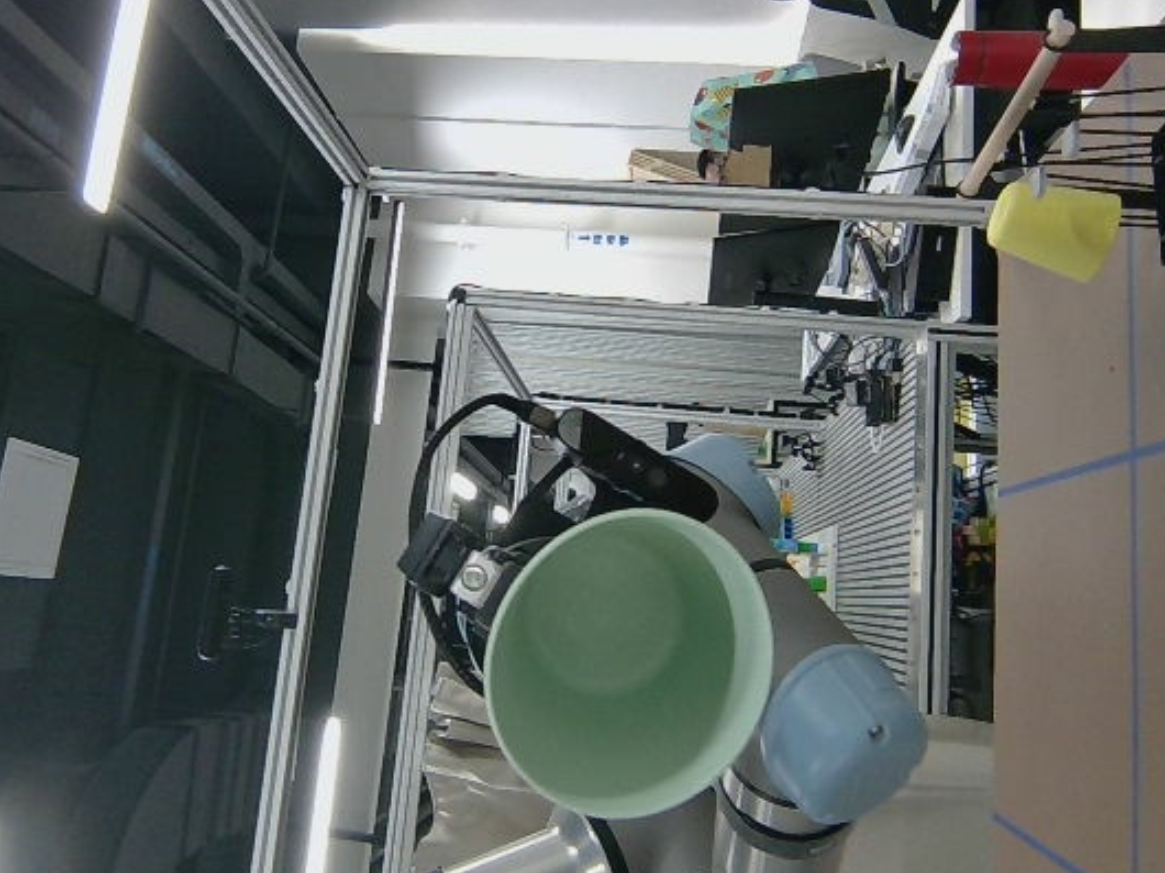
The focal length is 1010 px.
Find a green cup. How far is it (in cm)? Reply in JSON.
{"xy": [627, 660], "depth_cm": 37.3}
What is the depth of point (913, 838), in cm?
173.3
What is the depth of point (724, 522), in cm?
50.2
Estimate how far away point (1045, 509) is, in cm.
118.1
